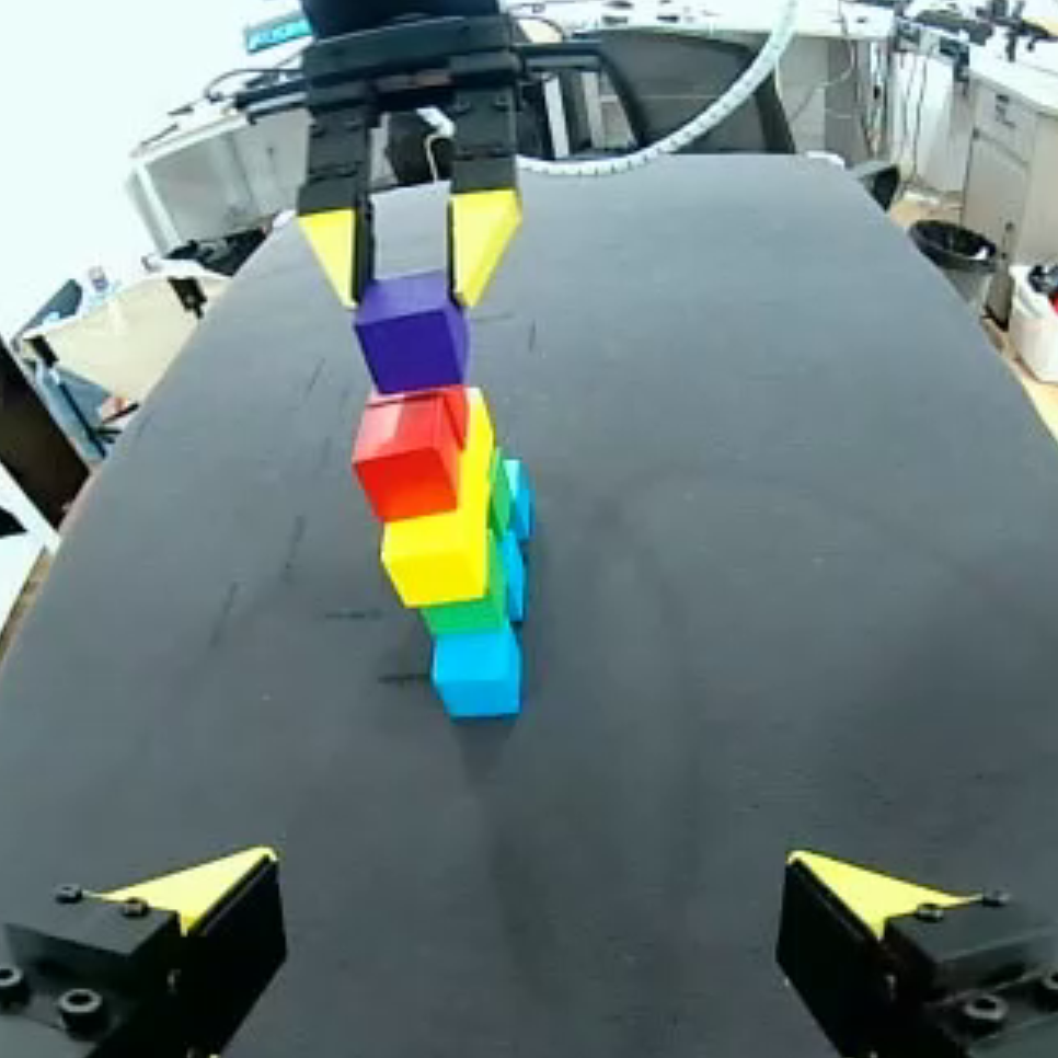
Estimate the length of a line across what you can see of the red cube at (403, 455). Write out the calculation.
Physical size ≈ 3.5 cm
Endpoints: (353, 455), (458, 455)
Apparent size = 458 - 353 = 105 px
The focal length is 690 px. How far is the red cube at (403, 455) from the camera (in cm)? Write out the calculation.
Distance from the camera = focal length × physical size / apparent size = 690 × 3.5 / 105 = 23.0 cm
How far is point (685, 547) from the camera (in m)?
0.33
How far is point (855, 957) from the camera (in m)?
0.07
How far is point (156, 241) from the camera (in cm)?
239.7
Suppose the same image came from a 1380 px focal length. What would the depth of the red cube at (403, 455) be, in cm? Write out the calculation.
Distance from the camera = focal length × physical size / apparent size = 1380 × 3.5 / 105 = 46.0 cm
